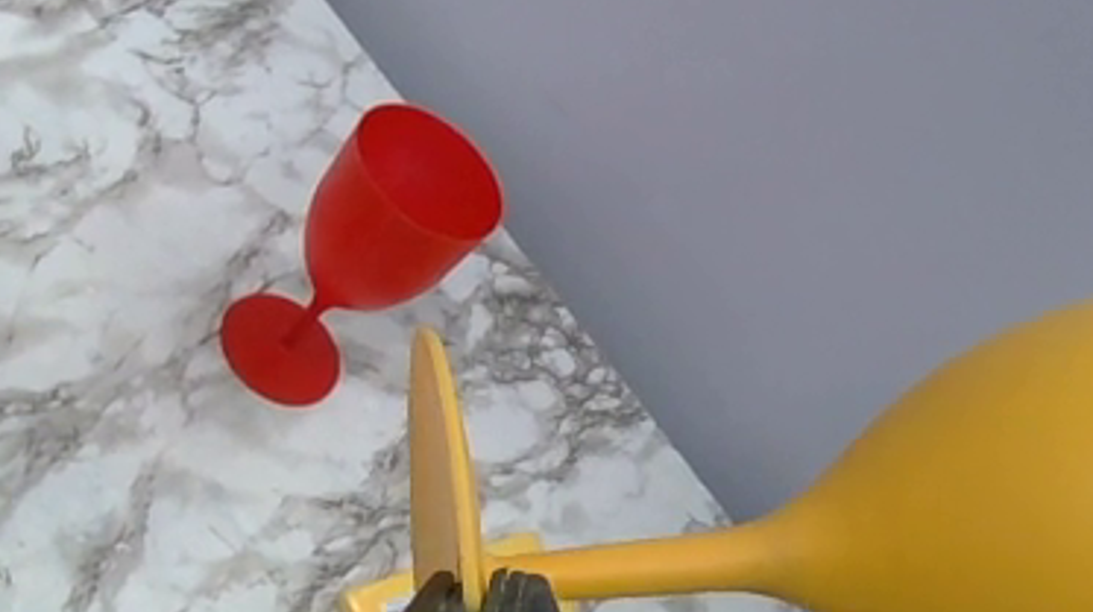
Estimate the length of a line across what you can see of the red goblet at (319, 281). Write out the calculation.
Physical size ~ 18.3 cm
Edges: (234, 367), (464, 137)
Apparent size = sqrt((464 - 234)**2 + (367 - 137)**2) = 325 px
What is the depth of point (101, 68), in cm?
67.8
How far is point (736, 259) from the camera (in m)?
0.815
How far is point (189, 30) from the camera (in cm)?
73.8
